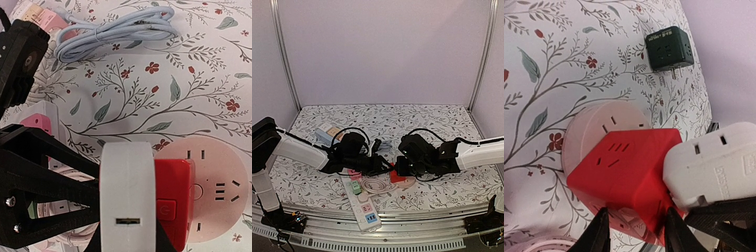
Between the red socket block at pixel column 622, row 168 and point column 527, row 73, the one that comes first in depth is the red socket block at pixel column 622, row 168.
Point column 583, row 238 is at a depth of 63 mm.
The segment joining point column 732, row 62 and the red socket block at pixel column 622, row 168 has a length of 579 mm.
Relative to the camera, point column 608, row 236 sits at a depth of 89 mm.
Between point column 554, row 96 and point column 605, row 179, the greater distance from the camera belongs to point column 554, row 96.
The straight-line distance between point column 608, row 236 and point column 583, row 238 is 31 mm.
